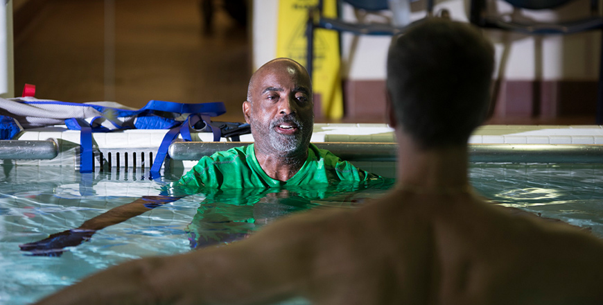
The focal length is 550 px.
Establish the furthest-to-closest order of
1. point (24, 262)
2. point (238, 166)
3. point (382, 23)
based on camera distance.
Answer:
1. point (382, 23)
2. point (238, 166)
3. point (24, 262)

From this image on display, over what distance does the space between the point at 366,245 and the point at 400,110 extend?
0.18m

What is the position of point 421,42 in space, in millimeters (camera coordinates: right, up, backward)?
(153, 139, -700)

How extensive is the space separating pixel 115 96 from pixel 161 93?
610 mm

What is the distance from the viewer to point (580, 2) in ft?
18.5

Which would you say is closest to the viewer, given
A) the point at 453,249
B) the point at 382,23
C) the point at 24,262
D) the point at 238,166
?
the point at 453,249

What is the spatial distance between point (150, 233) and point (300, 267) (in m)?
1.10

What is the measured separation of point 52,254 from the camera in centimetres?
147

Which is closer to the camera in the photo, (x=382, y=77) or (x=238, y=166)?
(x=238, y=166)

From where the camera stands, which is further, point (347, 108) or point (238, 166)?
point (347, 108)

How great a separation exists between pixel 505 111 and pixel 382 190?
3723mm

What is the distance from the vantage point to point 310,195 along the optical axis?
2307 millimetres

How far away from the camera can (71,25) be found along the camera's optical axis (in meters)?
11.2

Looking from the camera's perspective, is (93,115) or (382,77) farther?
(382,77)

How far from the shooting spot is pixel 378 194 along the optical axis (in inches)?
91.9

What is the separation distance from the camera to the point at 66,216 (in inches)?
75.5

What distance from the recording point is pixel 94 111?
3.22 metres

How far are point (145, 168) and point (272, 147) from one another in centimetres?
99

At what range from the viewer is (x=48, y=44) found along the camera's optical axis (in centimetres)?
978

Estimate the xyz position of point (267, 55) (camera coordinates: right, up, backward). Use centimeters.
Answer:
(-36, 101, -579)

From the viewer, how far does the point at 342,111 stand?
18.0ft

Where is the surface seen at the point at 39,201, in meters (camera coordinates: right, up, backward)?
(-1.03, -0.19, -2.18)

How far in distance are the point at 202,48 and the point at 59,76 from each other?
11.0ft
